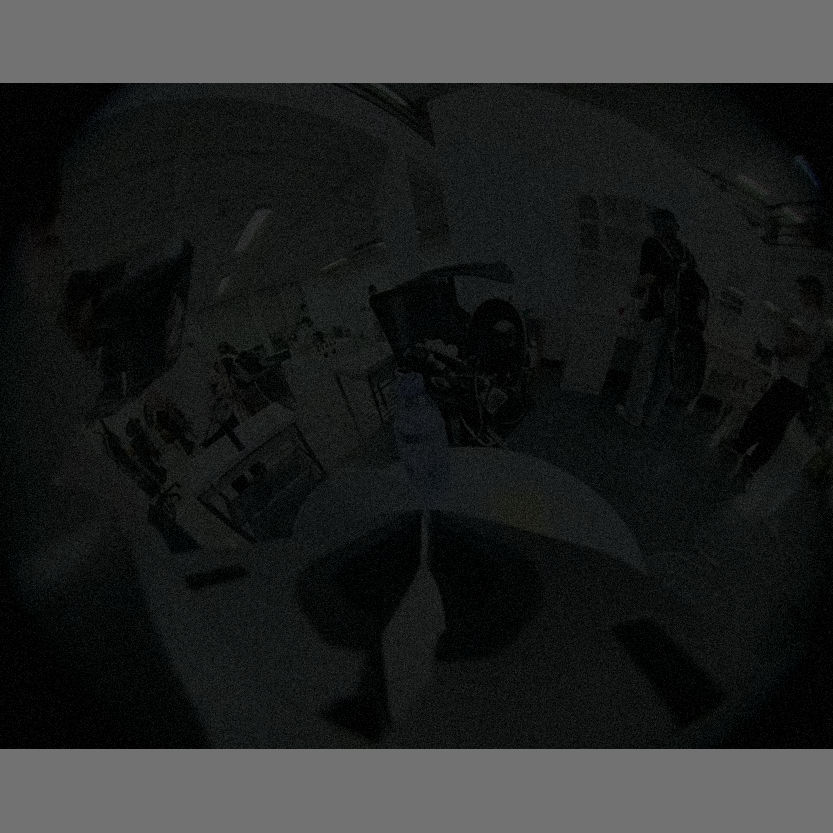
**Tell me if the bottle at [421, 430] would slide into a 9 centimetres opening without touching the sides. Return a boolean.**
True

